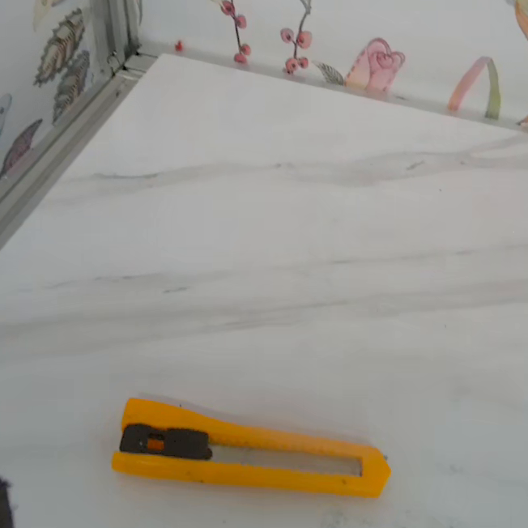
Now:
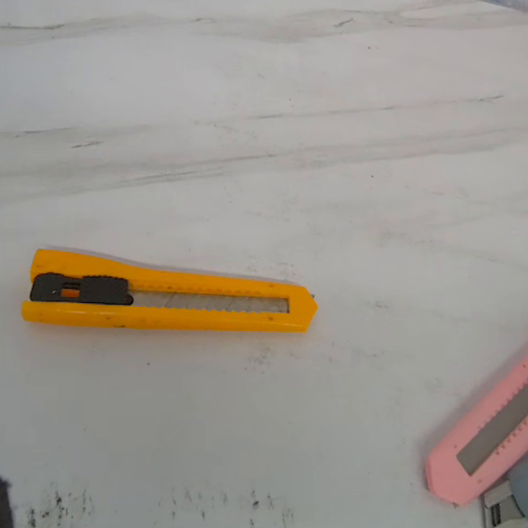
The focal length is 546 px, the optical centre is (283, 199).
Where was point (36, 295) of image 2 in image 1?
[125, 445]
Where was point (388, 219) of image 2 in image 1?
[462, 373]
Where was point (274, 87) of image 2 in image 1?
[349, 231]
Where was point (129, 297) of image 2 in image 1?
[208, 451]
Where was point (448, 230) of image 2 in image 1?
[526, 387]
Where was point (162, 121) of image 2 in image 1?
[243, 267]
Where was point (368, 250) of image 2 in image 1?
[442, 407]
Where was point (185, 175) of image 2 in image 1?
[264, 322]
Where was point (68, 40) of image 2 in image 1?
[163, 188]
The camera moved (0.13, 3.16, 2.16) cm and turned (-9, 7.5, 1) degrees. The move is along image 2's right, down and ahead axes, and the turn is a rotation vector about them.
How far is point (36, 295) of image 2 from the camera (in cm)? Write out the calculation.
Same point in image 1: (125, 445)
Lens distortion: small, but non-square pixels can throw off triangulation
Depth ≈ 24.8 cm
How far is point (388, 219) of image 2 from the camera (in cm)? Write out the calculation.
Same point in image 1: (462, 373)
Lens distortion: small, but non-square pixels can throw off triangulation
Depth ≈ 32.9 cm
